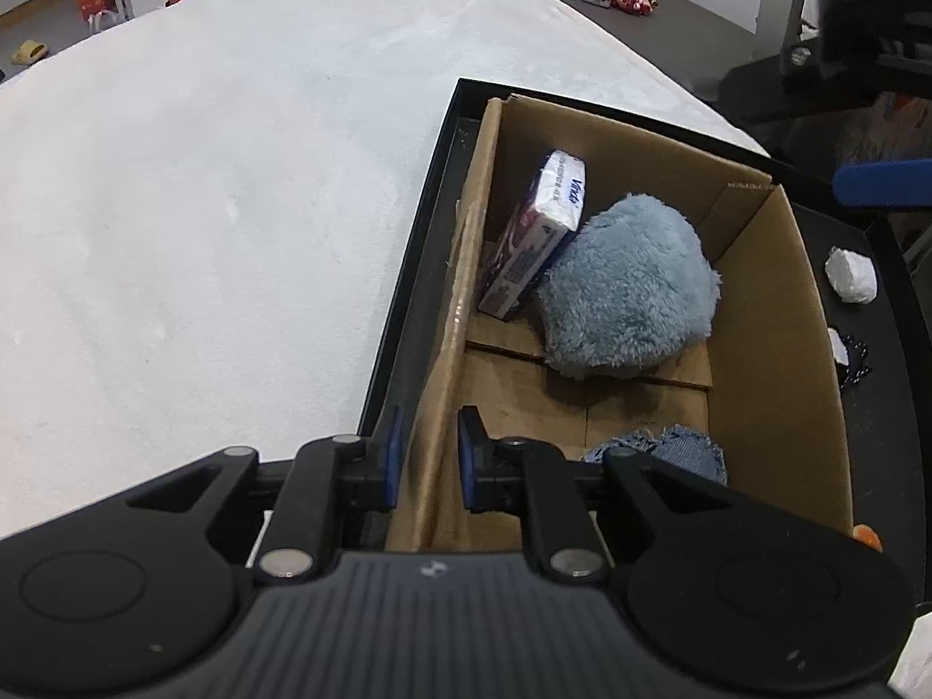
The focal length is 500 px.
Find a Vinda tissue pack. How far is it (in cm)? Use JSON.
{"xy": [535, 234], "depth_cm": 19.4}
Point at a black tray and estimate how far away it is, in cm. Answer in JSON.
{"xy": [410, 268], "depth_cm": 24.9}
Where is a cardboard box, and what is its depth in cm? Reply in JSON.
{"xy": [764, 321], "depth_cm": 19.3}
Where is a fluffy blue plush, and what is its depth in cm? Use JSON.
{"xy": [627, 294], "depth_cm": 17.5}
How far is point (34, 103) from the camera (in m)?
0.36
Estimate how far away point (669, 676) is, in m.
0.04
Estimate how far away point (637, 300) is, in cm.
17.4
